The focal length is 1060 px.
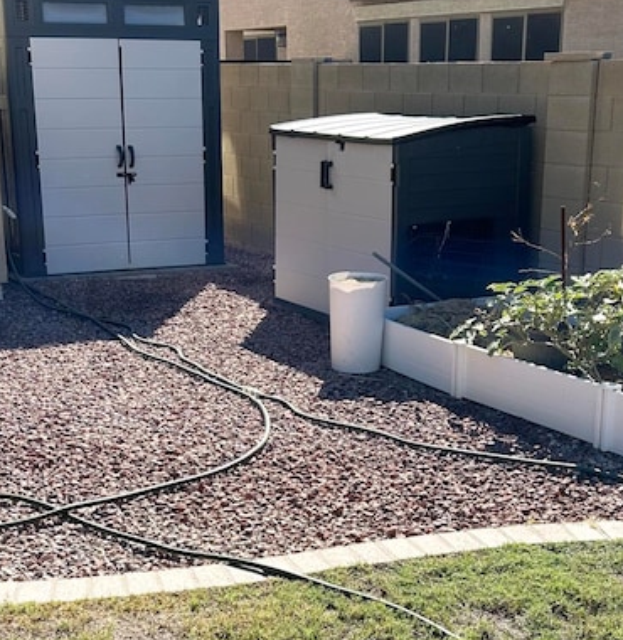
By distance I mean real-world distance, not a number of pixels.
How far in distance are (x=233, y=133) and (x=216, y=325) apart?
472cm

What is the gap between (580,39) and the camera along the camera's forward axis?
11.5 m

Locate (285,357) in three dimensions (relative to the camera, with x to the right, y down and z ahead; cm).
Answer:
(-20, 29, 824)

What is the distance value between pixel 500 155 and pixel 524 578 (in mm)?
4896

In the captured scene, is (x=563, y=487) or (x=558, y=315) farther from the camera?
(x=558, y=315)

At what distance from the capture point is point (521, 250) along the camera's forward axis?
886cm

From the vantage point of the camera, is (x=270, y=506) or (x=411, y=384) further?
(x=411, y=384)

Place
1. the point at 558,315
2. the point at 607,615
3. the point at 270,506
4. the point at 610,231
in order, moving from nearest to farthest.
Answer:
1. the point at 607,615
2. the point at 270,506
3. the point at 558,315
4. the point at 610,231

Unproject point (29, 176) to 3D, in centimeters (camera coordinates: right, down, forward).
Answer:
(-284, -145, 1092)

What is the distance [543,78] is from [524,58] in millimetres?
3950

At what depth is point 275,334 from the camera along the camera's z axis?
8977mm

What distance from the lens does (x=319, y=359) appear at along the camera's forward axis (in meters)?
8.17

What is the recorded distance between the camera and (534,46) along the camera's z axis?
40.1 ft

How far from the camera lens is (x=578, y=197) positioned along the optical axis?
27.5 ft

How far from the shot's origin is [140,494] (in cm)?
542

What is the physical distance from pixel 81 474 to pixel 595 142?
475cm

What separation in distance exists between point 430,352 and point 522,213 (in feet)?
6.85

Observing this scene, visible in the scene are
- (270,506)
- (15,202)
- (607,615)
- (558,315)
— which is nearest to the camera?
(607,615)

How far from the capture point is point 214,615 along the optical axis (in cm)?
411

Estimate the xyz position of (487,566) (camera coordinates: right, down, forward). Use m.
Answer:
(0.76, 1.06, 4.54)

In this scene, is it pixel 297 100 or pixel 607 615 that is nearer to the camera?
pixel 607 615

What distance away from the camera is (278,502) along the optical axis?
536 cm

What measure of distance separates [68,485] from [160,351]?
293cm
